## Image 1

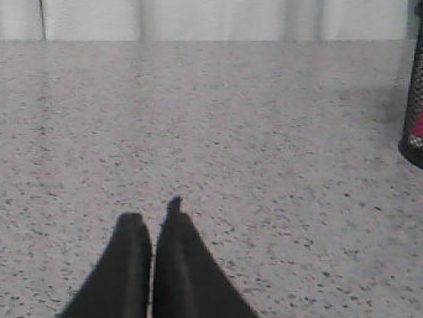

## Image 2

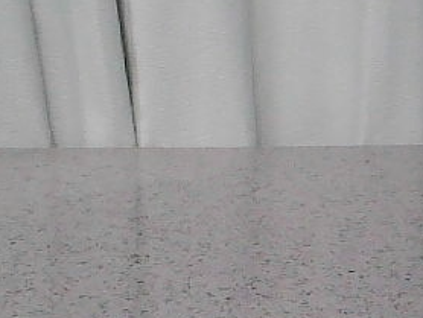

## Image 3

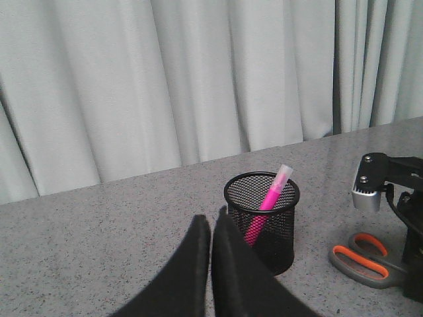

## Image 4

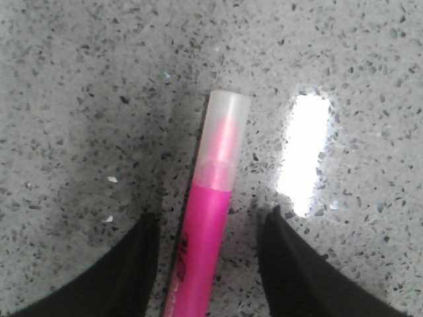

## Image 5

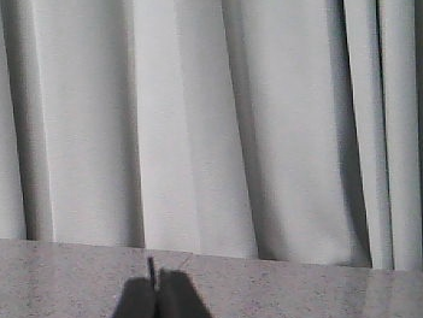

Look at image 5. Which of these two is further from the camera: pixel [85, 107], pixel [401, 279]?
Pixel [85, 107].
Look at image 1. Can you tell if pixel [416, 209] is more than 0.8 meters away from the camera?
Nope.
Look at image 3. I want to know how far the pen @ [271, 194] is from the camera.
0.399 meters.
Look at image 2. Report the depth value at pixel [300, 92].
0.679 meters.
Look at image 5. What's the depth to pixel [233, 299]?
0.531 meters.
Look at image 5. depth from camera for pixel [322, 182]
0.657 meters.
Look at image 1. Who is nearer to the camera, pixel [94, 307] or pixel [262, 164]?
Pixel [94, 307].
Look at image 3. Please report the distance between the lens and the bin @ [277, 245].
0.376 meters.
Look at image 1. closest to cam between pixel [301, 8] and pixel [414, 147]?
Pixel [414, 147].
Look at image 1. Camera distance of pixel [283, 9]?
0.661 meters.
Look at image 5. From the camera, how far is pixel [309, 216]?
0.675 meters.
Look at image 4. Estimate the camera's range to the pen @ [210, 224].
0.117 meters.
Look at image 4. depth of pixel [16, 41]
0.132 meters.
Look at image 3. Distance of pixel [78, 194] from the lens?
0.593 meters.
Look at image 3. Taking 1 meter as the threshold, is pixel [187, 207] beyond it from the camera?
Nope.
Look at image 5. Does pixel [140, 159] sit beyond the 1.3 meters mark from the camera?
Nope.
